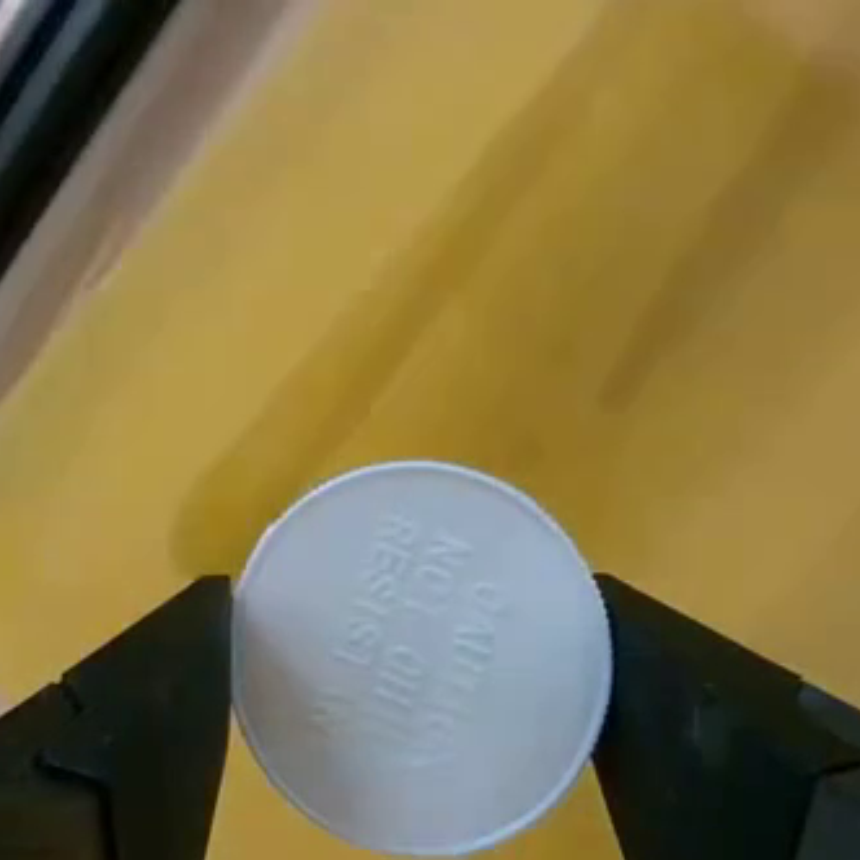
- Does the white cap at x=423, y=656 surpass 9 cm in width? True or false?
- False.
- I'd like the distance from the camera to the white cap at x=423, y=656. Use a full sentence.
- The white cap at x=423, y=656 is at a depth of 9.3 cm.
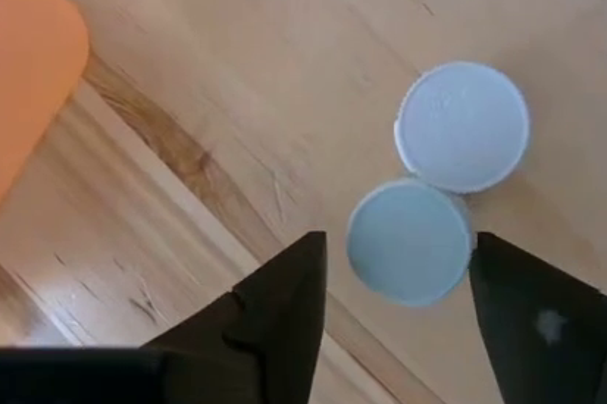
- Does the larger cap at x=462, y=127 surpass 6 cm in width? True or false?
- False.
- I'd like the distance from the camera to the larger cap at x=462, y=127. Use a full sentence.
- The larger cap at x=462, y=127 is at a depth of 9.7 cm.
